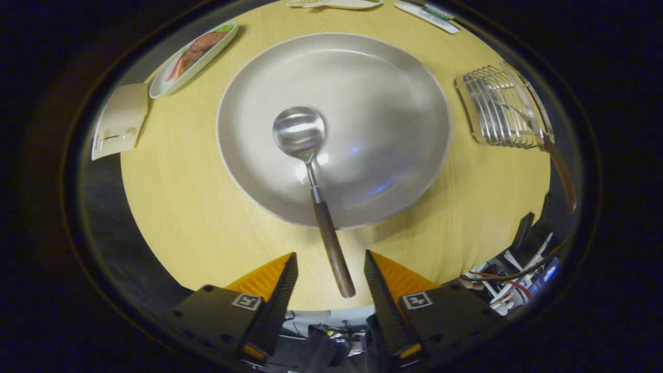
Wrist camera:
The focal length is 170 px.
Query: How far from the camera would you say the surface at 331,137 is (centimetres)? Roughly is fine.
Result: 14
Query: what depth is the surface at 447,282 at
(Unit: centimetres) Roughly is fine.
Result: 19
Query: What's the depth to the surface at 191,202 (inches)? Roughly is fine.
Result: 7
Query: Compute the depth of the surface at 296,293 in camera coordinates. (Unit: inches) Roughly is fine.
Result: 8
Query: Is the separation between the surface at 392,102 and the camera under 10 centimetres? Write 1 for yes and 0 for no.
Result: 0
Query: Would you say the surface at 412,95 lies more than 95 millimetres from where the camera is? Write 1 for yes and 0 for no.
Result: 1
